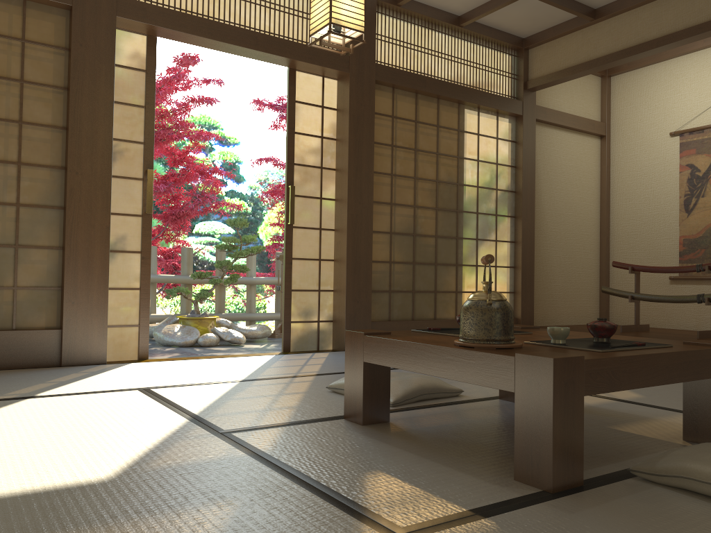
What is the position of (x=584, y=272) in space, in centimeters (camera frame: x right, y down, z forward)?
(250, 6, 670)

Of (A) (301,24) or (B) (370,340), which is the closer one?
(B) (370,340)

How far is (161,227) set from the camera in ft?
25.7

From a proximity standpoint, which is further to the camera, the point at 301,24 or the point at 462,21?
the point at 462,21

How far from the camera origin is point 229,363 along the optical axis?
4.01 metres

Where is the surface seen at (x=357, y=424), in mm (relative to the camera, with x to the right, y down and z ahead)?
(7, 600, 2338)

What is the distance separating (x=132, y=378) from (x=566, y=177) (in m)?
4.98

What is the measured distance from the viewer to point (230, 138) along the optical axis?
36.2 feet

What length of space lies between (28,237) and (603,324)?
329cm

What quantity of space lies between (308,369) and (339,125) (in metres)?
2.20

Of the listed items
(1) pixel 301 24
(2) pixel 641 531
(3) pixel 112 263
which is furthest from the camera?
(1) pixel 301 24

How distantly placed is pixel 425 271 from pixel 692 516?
160 inches

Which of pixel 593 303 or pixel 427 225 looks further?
pixel 593 303

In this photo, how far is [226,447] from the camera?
6.48ft

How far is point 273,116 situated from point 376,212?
268 inches

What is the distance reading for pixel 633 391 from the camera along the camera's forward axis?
3.20 metres

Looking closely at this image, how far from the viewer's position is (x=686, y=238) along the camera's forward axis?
6.11 metres

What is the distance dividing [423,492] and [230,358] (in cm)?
287

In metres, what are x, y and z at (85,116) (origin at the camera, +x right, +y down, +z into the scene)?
(-1.68, -0.94, 3.83)

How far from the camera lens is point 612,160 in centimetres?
683

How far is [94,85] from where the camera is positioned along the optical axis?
12.7 ft

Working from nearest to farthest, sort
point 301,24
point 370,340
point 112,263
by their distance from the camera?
point 370,340
point 112,263
point 301,24

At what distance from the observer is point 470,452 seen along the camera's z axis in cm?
198
